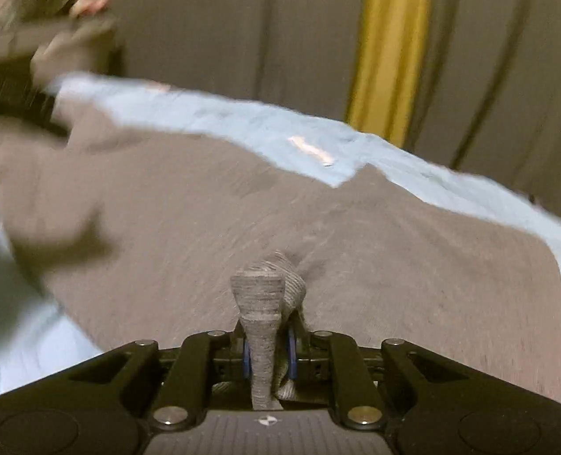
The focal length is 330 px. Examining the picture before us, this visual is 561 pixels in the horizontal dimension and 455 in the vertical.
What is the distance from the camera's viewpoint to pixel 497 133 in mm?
930

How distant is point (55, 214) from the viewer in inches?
10.00

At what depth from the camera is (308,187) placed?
0.328 metres

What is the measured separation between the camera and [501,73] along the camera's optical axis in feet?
2.723

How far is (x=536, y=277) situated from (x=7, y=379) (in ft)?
1.464

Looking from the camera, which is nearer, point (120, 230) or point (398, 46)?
point (120, 230)

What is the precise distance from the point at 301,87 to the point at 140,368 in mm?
1255

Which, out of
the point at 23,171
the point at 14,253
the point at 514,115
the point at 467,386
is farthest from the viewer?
the point at 514,115

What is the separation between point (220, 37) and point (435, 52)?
0.871 meters

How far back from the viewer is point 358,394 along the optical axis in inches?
2.45

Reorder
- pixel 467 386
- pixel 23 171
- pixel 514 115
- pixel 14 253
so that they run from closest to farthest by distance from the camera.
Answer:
pixel 467 386 → pixel 14 253 → pixel 23 171 → pixel 514 115

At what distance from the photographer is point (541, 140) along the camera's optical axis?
0.841m

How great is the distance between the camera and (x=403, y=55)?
928 millimetres

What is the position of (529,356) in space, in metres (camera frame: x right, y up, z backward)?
(0.191, -0.094, -0.181)

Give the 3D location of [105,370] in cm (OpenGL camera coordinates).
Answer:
(-4.5, -3.6, -6.9)

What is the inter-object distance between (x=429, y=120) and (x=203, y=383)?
3.907ft

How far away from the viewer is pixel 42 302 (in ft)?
0.609

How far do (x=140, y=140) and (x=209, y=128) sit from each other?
10.3cm

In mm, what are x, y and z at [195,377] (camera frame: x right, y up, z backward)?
(-19, -35, -68)

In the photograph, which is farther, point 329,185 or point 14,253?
point 329,185

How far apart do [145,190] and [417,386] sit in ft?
0.972

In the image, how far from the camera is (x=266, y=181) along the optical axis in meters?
0.330

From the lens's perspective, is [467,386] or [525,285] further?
[525,285]
